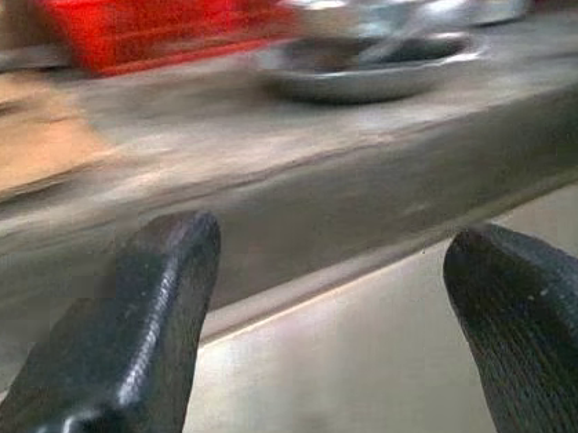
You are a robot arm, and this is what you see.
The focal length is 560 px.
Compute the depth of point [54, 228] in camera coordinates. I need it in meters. It's about 0.266 m away.
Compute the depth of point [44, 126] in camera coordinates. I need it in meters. It's about 0.394 m away.
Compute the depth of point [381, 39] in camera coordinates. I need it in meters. It's about 0.383 m away.
